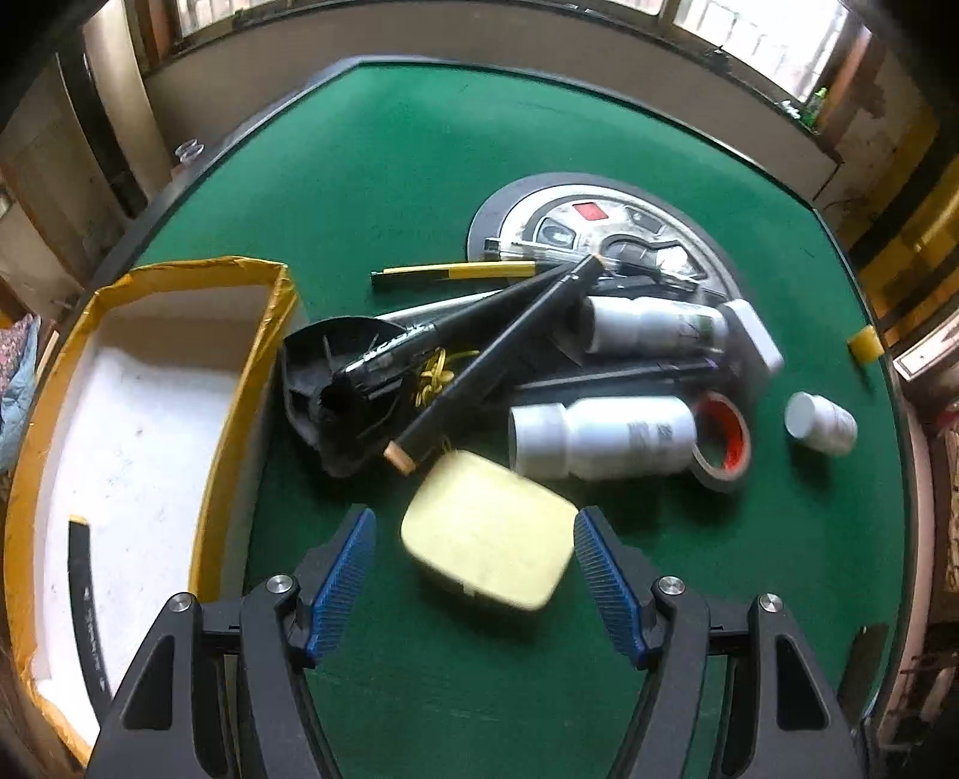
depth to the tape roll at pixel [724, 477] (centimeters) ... 15.6
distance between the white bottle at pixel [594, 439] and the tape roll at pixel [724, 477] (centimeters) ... 8.6
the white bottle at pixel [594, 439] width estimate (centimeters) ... 3.4
